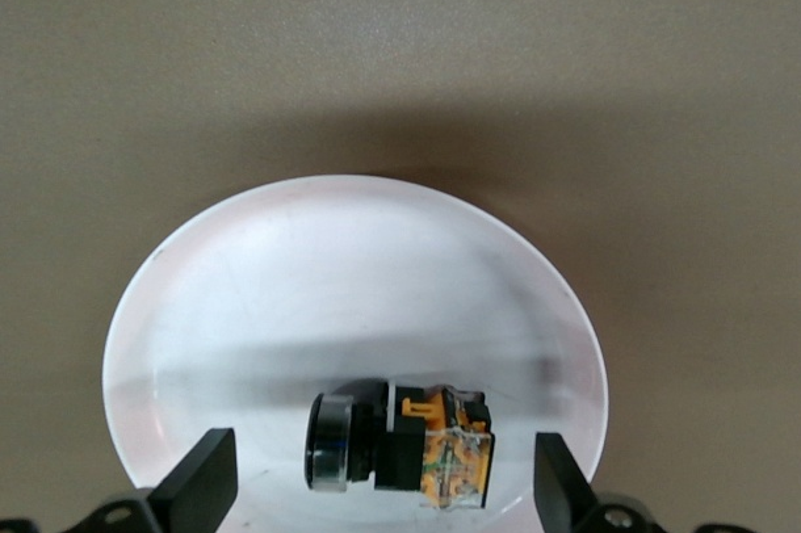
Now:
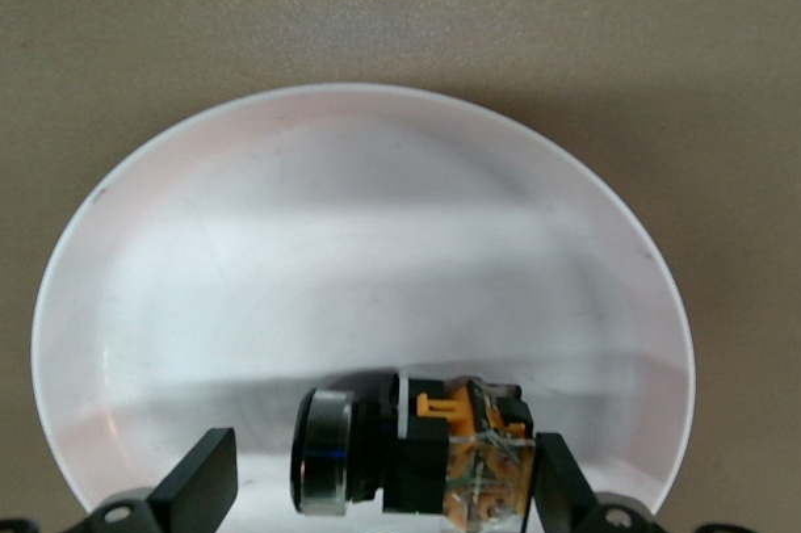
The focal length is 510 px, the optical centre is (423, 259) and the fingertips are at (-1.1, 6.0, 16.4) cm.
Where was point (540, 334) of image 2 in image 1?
[494, 351]
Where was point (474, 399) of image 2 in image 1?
[447, 403]
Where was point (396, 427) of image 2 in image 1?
[385, 423]
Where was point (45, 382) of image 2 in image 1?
[111, 391]
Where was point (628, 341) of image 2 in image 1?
[559, 355]
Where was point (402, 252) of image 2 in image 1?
[386, 290]
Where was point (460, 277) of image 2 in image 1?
[432, 308]
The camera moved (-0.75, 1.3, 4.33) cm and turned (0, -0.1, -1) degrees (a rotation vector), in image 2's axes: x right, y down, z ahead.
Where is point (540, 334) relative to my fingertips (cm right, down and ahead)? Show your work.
In image 1: (494, 351)
Lens distortion: small
With the camera's turn undone = (494, 351) rotated by (0, 0.1, 1) degrees = (493, 352)
Disparity in x = 493 − 540 = -47 px
Pixels from centre = 493 − 423 = 70 px
Depth = (focal length × move right − pixels from centre × move ahead) / disparity = (510 × (-0.75) − 70 × 4.33) / (-47) = (-382.5 − 303.1) / (-47) = -685.6 / (-47) = 14.6 cm
Right of the camera = (x − centre x) × depth / focal length = (540 − 423) × 14.6 / 510 = 3.3 cm
Down from the camera = (y − centre y) × depth / focal length = (334 − 259) × 14.6 / 510 = 2.1 cm
From the fingertips = (right, down, depth) − fingertips = (3.3, 2.1, 14.6) − (-1.1, 6.0, 16.4) = (4.4, -3.9, -1.8) cm
Between the fingers? no
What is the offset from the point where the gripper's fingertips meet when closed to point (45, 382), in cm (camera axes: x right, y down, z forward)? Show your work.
In image 1: (111, 391)
Lens distortion: small
With the camera's turn undone = (111, 391) rotated by (0, 0.1, 1) degrees = (110, 385)
Disparity in x = 110 − 45 = 65 px
Pixels from centre = 110 − 423 = -313 px
Depth = (focal length × move right − pixels from centre × move ahead) / disparity = (510 × (-0.75) − (-313) × 4.33) / 65 = (-382.5 − (-1355.29)) / 65 = 972.79 / 65 = 15.0 cm
Right of the camera ≈ -11.3 cm
Down from the camera ≈ 3.7 cm
From the fingertips = (right, down, depth) − fingertips = (-11.3, 3.7, 15.0) − (-1.1, 6.0, 16.4) = (-10.2, -2.3, -1.4) cm
Between the fingers? no
